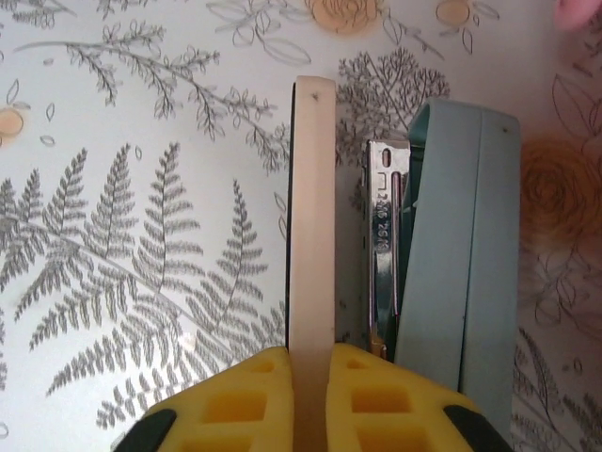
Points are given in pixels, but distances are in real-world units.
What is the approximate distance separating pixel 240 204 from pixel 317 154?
0.051 meters

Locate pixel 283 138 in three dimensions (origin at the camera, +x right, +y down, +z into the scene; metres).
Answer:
(-0.008, -0.033, 0.139)

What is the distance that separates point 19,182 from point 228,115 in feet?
0.288

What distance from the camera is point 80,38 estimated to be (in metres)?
0.152

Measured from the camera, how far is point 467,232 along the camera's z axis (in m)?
0.101

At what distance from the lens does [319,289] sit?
8.8 cm

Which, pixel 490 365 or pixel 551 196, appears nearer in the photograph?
pixel 490 365

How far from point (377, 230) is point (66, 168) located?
12.3 centimetres

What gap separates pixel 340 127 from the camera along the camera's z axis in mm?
138

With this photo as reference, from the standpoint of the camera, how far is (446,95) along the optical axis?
137 mm

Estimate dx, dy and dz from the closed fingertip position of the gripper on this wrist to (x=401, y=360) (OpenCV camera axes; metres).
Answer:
(0.024, -0.001, 0.002)

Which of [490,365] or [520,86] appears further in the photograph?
[520,86]

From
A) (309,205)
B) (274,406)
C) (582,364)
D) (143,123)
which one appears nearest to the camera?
(274,406)

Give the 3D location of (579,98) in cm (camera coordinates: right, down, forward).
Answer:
(10.1, -4.7, 13.3)

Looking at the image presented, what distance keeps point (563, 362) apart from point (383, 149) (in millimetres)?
93

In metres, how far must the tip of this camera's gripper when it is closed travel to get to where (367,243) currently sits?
0.042

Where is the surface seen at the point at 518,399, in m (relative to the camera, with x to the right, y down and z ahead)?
(0.071, 0.058, 0.121)

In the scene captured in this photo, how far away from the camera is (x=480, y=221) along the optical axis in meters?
0.101

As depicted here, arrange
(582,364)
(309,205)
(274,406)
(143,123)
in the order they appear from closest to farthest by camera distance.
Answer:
(274,406) → (309,205) → (582,364) → (143,123)

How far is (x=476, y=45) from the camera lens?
139 mm

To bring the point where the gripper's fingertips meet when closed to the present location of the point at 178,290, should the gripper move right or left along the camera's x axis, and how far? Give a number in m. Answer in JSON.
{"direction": "left", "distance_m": 0.047}

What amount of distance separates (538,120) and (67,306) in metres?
0.188

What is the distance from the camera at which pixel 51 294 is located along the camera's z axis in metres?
0.137

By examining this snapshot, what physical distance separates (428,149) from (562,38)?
0.086 meters

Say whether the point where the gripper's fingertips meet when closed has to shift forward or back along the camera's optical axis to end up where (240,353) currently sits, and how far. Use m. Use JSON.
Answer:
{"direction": "forward", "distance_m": 0.036}

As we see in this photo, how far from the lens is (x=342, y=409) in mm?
63

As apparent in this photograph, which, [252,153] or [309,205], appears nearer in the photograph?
[309,205]
